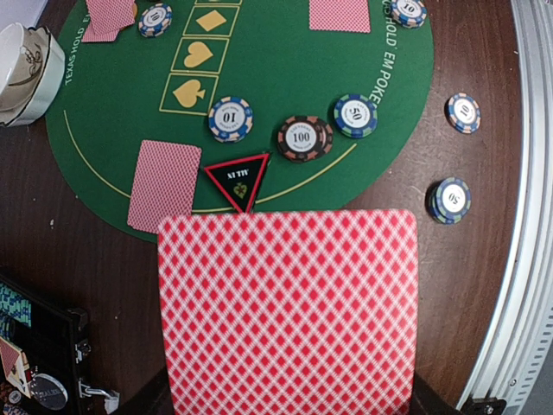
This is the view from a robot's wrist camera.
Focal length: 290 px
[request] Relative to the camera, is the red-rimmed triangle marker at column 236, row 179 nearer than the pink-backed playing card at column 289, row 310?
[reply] no
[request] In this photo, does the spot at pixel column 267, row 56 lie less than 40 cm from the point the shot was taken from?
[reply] yes
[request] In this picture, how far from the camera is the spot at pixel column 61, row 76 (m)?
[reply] 0.264 m
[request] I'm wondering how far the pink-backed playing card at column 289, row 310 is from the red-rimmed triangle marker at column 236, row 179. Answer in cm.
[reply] 20.1 cm
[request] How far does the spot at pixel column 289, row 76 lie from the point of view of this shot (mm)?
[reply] 257 mm
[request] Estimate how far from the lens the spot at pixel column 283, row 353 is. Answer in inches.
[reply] 2.5 in
